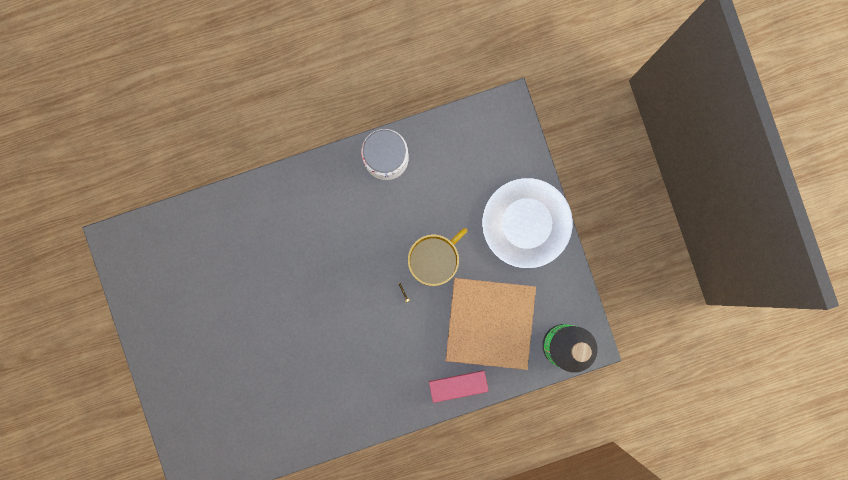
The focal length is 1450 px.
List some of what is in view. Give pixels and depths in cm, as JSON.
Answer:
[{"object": "jar", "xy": [385, 154], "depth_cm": 245.4}, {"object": "mug", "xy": [434, 258], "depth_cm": 257.4}]

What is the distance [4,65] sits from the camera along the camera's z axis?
339.6cm

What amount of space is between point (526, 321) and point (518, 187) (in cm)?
23.7

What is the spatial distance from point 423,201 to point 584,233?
34.75 inches

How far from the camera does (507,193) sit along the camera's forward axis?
257.1 cm

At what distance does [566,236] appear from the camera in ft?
8.416

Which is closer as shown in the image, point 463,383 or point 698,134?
point 463,383

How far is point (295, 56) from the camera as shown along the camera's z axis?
339.6 cm

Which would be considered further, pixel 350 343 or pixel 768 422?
pixel 768 422

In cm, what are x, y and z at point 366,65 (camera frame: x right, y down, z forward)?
(-13.4, -40.8, 339.5)

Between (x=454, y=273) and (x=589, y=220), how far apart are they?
969 mm

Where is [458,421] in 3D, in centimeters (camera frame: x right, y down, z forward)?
(8.0, 42.0, 336.4)

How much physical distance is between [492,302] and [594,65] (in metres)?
1.028

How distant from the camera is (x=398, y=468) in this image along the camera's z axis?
336.0 centimetres

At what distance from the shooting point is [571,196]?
3.383 meters

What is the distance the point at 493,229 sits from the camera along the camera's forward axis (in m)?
2.569

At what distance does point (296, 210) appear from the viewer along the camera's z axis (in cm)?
258.2

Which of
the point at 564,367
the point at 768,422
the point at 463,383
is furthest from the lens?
the point at 768,422
